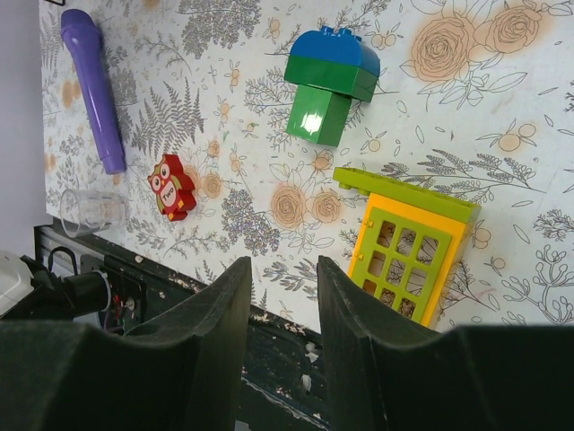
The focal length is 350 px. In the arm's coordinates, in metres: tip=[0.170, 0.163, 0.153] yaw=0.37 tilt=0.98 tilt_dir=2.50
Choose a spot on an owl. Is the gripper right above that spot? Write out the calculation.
Owl: at (172, 186)
Where the gripper would land: (390, 236)
Error right in the image ≈ -0.262 m
Error up in the image ≈ 0.033 m
Image right, in the arm's axes = (cos(yaw), sin(yaw)) = (cos(0.37), sin(0.37)) = (0.932, 0.362)
Image up, in the arm's axes = (-sin(yaw), cos(yaw)) = (-0.362, 0.932)
Move = error right · image right + error up · image up = -0.262 · (0.932, 0.362) + 0.033 · (-0.362, 0.932) = (-0.256, -0.064) m
Goal = tip + move = (0.170, 0.163) + (-0.256, -0.064) = (-0.086, 0.099) m
Length of the move = √((-0.256)² + (-0.064)²) = 0.264 m
Lined up (within 0.02 m)? 0.264 ≥ 0.02, so no
